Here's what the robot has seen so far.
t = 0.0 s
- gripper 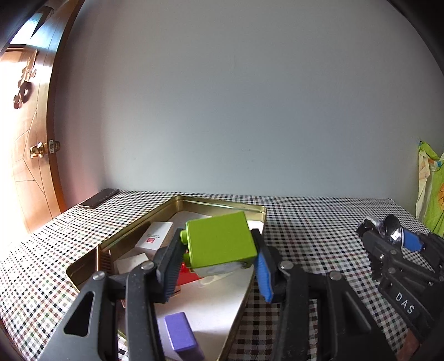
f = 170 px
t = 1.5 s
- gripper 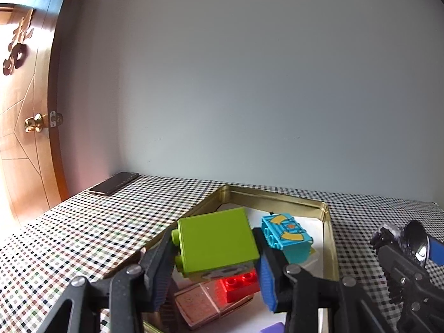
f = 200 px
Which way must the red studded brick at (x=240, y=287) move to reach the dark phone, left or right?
Left.

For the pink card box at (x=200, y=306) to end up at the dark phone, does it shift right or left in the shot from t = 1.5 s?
Left.

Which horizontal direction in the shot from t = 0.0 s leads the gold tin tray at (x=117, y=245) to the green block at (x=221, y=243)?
Right.

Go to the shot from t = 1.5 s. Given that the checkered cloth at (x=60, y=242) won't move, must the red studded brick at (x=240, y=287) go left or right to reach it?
Left.

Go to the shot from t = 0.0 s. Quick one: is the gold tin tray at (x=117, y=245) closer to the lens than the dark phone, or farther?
Closer.

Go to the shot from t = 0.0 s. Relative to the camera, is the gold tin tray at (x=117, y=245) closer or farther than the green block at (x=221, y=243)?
Farther.

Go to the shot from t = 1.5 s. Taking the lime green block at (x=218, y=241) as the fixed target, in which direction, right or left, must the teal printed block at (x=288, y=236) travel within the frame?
Left.

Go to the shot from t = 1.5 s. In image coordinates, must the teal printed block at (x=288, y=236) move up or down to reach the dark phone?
Up.

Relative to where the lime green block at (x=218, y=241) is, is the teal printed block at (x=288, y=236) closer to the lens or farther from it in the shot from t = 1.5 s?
Farther.

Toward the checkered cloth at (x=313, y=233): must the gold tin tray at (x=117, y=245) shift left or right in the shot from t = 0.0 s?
Right.

